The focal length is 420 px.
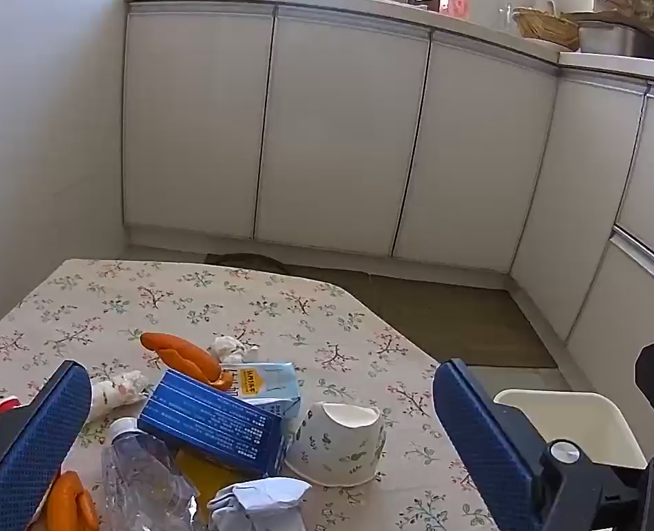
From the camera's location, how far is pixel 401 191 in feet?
3.705

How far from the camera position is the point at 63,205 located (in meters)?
0.782

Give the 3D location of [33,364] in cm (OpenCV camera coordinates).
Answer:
(-32.4, 11.7, 38.1)

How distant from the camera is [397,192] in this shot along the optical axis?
112.9cm

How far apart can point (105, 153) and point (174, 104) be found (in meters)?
0.225

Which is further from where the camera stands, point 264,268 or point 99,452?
point 264,268

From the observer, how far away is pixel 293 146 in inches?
41.79

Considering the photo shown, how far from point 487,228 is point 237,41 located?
0.863 meters

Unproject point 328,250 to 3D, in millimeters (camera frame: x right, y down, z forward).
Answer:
(5, -42, 1208)

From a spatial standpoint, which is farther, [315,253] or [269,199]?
[315,253]

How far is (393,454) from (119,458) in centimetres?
25.3

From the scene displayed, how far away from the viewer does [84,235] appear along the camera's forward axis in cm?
91.0

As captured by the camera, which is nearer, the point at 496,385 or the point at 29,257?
the point at 29,257

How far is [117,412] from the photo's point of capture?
362 mm

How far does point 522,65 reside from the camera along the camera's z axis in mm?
975

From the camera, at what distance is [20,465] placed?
0.060m

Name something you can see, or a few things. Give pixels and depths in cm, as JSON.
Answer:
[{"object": "blue carton", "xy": [214, 421], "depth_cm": 30.6}, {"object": "crumpled paper", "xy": [262, 513], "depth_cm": 24.7}, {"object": "crushed plastic bottle", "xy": [156, 520], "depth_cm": 25.0}, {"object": "tipped paper cup", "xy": [337, 445], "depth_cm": 32.0}]

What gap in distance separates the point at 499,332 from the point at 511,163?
0.469m
